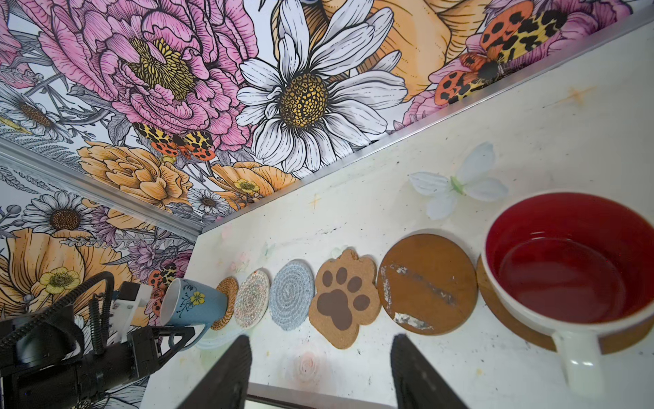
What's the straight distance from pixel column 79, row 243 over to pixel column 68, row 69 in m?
0.428

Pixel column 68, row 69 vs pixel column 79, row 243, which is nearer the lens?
pixel column 68, row 69

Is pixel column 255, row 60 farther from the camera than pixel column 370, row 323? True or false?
True.

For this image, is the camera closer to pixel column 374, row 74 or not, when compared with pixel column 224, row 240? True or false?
True.

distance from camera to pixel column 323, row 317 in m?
0.334

